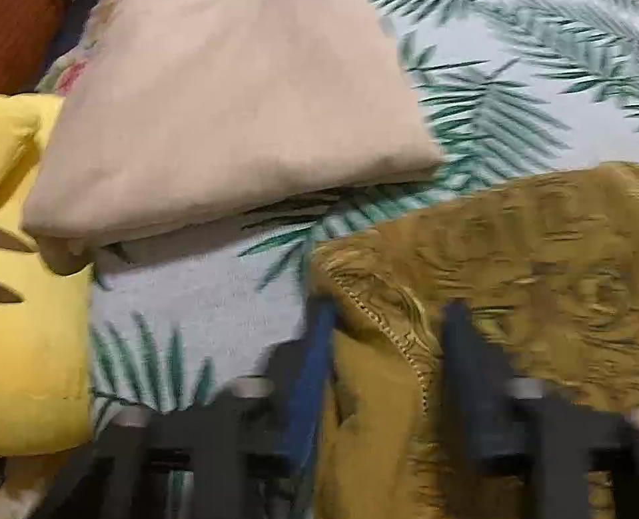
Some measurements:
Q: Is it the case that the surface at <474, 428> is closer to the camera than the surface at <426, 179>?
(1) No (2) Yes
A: 2
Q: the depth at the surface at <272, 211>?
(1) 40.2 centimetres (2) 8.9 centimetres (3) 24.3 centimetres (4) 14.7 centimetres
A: 4
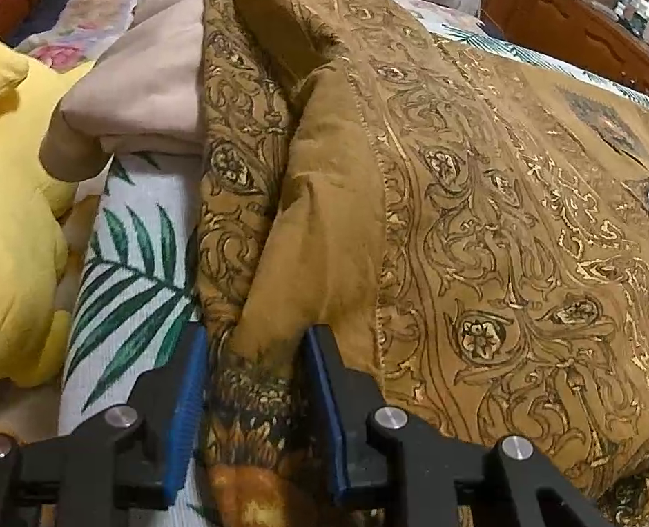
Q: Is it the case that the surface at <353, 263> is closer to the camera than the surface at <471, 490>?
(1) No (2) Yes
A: 1
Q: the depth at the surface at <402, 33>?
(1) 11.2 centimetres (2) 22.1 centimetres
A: 2
